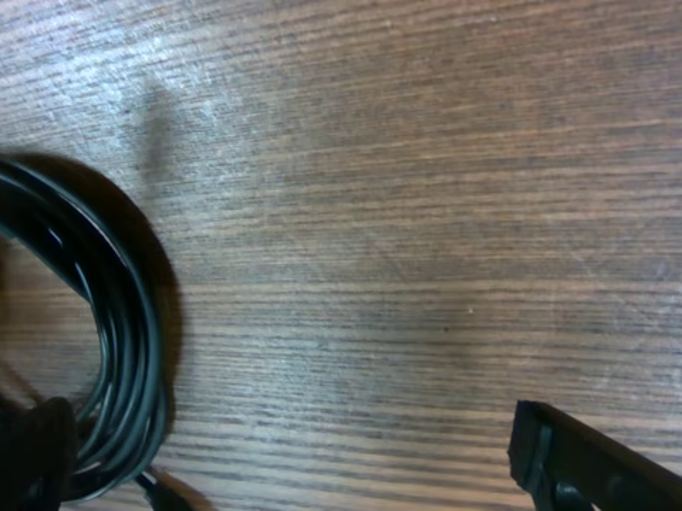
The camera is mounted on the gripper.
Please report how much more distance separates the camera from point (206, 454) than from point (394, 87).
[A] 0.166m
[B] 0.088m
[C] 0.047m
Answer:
C
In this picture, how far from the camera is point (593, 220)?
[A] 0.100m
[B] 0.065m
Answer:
A
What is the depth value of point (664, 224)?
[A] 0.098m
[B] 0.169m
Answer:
A
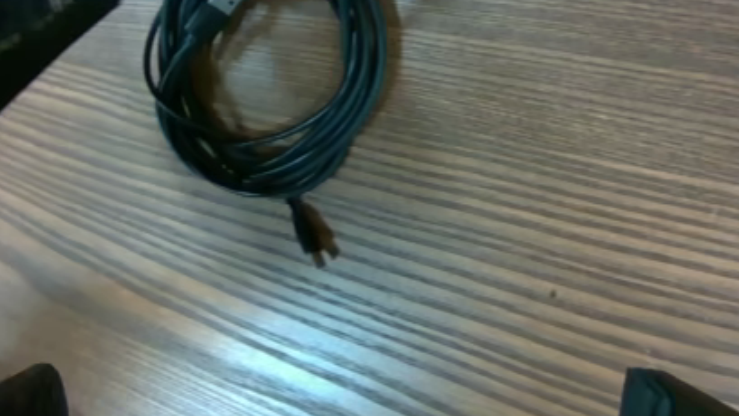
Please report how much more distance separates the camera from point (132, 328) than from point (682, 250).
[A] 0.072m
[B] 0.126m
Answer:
B
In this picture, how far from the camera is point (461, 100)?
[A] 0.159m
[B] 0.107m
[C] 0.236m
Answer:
C
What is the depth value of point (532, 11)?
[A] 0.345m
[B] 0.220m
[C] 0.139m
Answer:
B
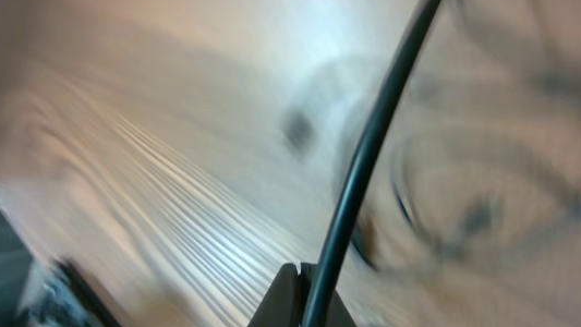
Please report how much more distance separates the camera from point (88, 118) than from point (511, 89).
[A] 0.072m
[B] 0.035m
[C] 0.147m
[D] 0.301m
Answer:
D
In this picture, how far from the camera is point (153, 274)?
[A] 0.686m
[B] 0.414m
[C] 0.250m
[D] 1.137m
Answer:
B
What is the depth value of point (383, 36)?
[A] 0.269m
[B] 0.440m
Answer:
A
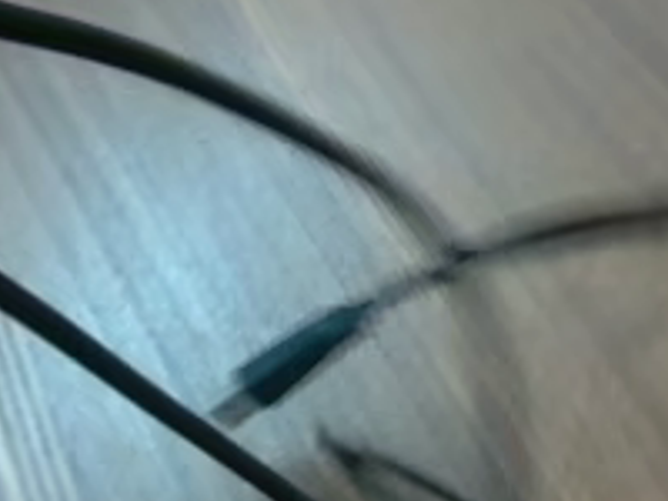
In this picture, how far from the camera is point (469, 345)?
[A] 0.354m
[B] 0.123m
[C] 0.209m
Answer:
A
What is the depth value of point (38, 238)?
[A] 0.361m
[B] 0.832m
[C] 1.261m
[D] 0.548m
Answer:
A
